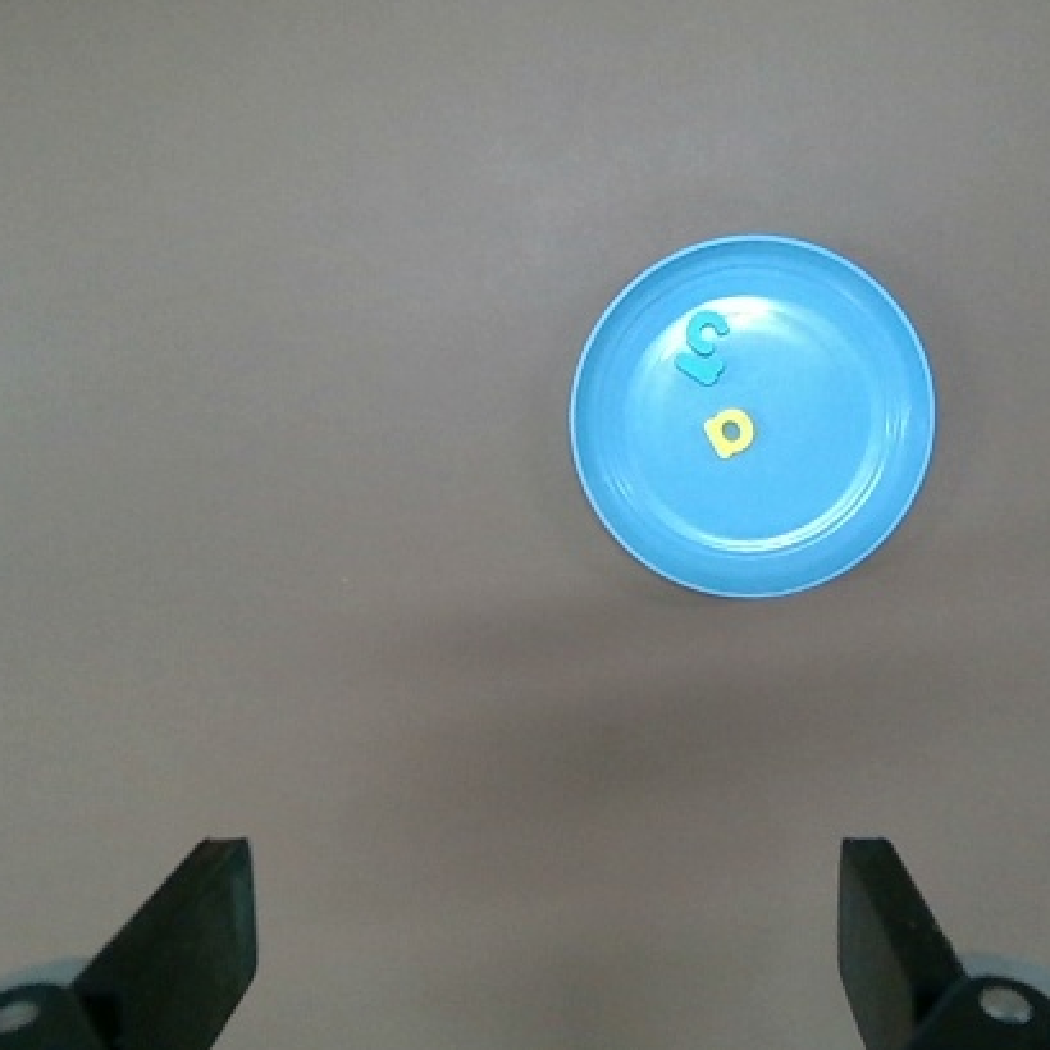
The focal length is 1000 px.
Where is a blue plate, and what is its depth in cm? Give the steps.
Location: (754, 390)
Edge pixels: (572, 416), (933, 416)
Span in pixels = 933 - 572 = 361 px
True span ~ 19.7 cm
Distance from the camera = focal length * true span / span in pixels = 1000 * 19.7 / 361 = 54.6 cm
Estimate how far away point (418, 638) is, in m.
0.59
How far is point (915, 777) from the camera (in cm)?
58.7
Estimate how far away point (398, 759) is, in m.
0.60
